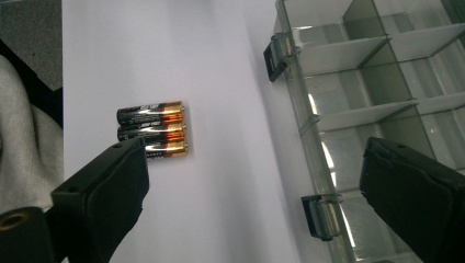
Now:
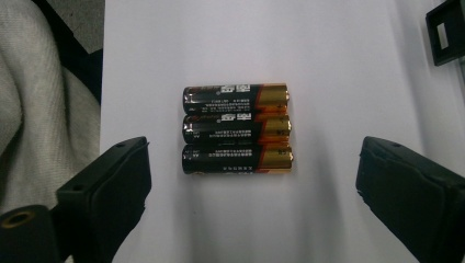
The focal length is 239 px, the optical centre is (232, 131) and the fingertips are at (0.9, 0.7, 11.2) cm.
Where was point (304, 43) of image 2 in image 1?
[196, 74]
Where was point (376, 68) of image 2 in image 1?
[240, 86]
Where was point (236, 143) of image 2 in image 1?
[151, 139]
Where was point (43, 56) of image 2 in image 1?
[15, 97]
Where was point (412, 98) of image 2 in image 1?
[262, 102]
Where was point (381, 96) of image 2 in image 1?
[243, 103]
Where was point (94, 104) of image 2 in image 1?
[58, 130]
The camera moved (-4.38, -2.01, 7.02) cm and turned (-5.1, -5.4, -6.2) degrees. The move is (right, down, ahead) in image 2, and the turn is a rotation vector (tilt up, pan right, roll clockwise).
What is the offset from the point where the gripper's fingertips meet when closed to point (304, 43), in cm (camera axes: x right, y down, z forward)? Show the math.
Same point in image 1: (196, 74)
Lens distortion: small
With the camera's turn undone = (196, 74) rotated by (5.1, 5.4, 6.2) degrees = (226, 49)
Shift in x = 226 − 304 = -78 px
Pixels from centre = 226 − 232 = -6 px
Depth = (focal length × move right − pixels from centre × move ahead) ÷ shift = (239 × (-4.38) − (-6) × 7.02) ÷ (-78) = (-1046.82 − (-42.12)) ÷ (-78) = -1004.7 ÷ (-78) = 12.9 cm
Right of the camera = (x − centre x) × depth ÷ focal length = (304 − 232) × 12.9 ÷ 239 = 3.9 cm
Down from the camera = (y − centre y) × depth ÷ focal length = (43 − 131) × 12.9 ÷ 239 = -4.7 cm
From the fingertips = (right, down, depth) − fingertips = (3.9, -4.7, 12.9) − (0.9, 0.7, 11.2) = (3.0, -5.4, 1.7) cm
If I closed now, would that point be between the fingertips? no
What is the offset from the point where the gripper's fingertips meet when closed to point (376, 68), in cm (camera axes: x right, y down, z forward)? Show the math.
Same point in image 1: (240, 86)
Lens distortion: small
With the camera's turn undone = (240, 86) rotated by (5.1, 5.4, 6.2) degrees = (269, 65)
Shift in x = 269 − 376 = -107 px
Pixels from centre = 269 − 232 = 37 px
Depth = (focal length × move right − pixels from centre × move ahead) ÷ shift = (239 × (-4.38) − 37 × 7.02) ÷ (-107) = (-1046.82 − 259.74) ÷ (-107) = -1306.56 ÷ (-107) = 12.2 cm
Right of the camera ≈ 7.5 cm
Down from the camera ≈ -3.2 cm
From the fingertips = (right, down, depth) − fingertips = (7.5, -3.2, 12.2) − (0.9, 0.7, 11.2) = (6.6, -3.9, 1.0) cm
If I closed now, would that point be between the fingertips? no
